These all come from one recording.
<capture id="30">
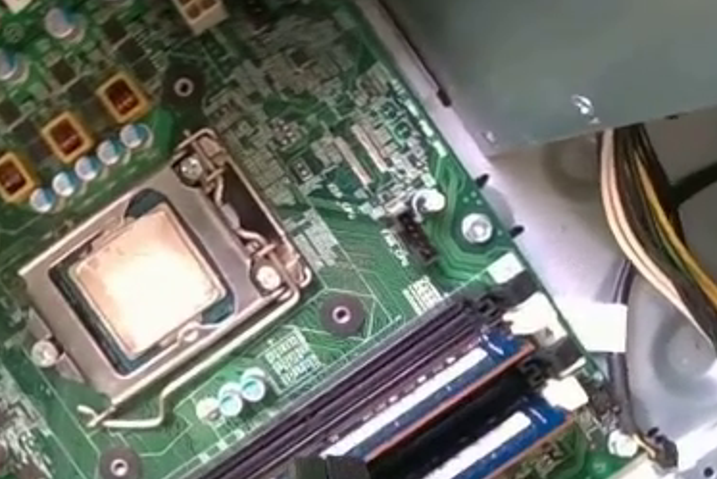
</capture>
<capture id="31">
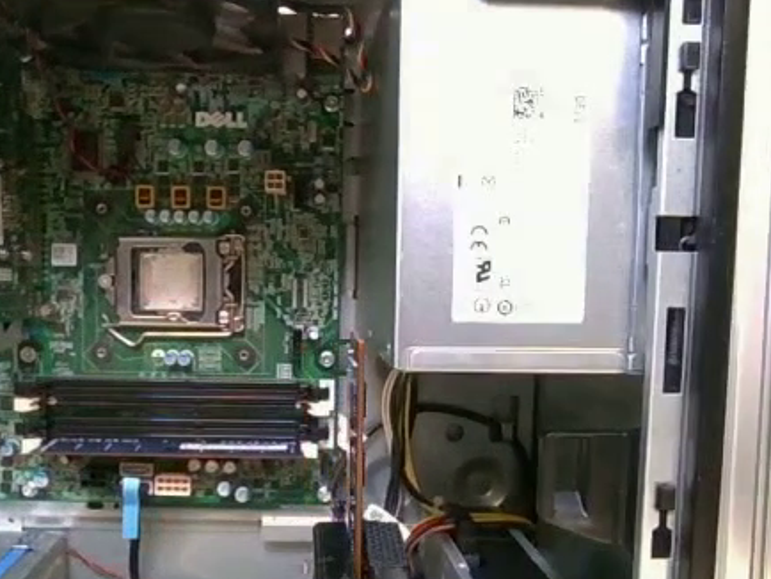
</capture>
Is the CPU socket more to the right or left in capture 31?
Left.
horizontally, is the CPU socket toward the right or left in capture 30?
Left.
